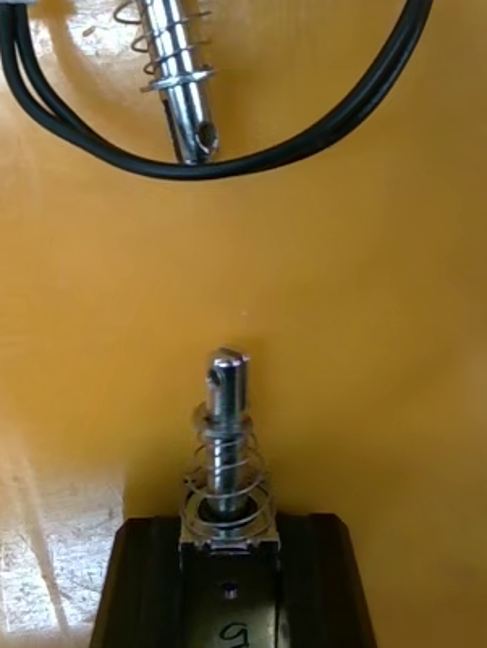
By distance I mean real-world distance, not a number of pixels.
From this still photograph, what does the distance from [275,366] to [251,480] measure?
1.7 cm

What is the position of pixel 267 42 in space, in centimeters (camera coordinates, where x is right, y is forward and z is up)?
(0.3, 7.6, 3.5)

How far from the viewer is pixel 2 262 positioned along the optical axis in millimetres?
87

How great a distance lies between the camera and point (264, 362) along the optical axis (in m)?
0.095

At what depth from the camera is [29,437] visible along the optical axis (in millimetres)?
98

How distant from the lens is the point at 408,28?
62mm

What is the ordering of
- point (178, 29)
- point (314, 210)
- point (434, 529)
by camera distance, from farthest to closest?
point (434, 529) > point (314, 210) > point (178, 29)

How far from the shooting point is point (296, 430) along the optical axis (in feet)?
0.326

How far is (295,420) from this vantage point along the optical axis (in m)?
0.099

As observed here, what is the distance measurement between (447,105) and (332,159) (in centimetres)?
1.6

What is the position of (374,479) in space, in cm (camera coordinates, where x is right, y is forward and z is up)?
(2.0, 10.3, -2.4)

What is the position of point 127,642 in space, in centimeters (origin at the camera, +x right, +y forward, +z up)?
(-1.4, 8.1, -3.8)

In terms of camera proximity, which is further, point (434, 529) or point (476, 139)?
point (434, 529)

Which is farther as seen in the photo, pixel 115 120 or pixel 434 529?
pixel 434 529

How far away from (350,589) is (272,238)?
1.86 inches

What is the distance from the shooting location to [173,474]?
0.334 ft

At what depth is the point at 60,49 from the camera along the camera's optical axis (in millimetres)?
76

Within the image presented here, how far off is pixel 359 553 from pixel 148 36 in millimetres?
86

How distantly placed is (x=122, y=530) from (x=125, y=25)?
7.3 centimetres

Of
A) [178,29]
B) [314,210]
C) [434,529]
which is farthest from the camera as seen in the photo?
[434,529]

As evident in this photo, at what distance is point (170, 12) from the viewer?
0.212 ft

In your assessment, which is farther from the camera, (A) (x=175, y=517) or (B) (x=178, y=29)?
(A) (x=175, y=517)
